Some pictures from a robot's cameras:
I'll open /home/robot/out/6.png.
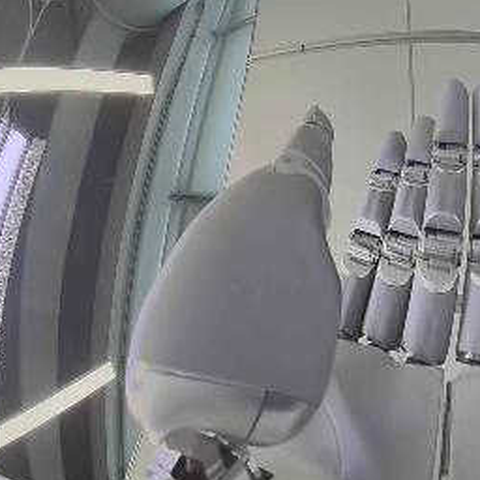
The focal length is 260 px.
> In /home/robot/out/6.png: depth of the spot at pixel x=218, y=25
roughly 180.4 cm
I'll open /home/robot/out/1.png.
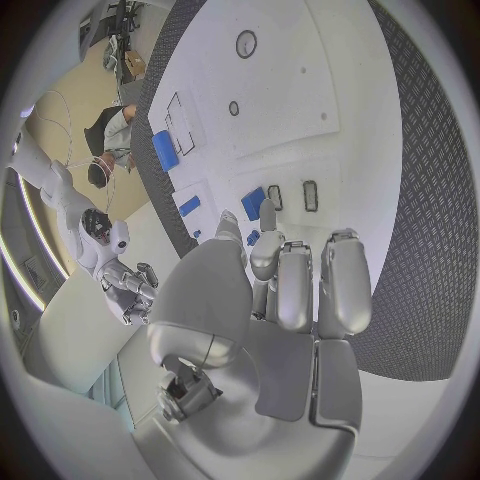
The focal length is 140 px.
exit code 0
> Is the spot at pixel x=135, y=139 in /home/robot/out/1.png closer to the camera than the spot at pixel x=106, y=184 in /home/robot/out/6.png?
yes
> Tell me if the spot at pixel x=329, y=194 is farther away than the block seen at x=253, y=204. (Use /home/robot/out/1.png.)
no
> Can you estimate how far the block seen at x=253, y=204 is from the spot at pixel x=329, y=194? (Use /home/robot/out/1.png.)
roughly 7.0 cm
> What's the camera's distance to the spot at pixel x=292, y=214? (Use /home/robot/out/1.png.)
roughly 12.8 cm
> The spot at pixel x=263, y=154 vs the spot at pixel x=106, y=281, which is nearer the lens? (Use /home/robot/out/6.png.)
the spot at pixel x=263, y=154
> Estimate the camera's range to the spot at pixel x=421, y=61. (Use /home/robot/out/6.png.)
roughly 71.5 cm
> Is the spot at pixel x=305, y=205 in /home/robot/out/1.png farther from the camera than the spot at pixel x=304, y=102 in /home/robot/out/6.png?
no
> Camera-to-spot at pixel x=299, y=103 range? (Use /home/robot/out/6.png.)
roughly 106.0 cm
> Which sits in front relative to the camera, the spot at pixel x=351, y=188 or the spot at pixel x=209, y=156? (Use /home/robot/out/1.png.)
the spot at pixel x=351, y=188
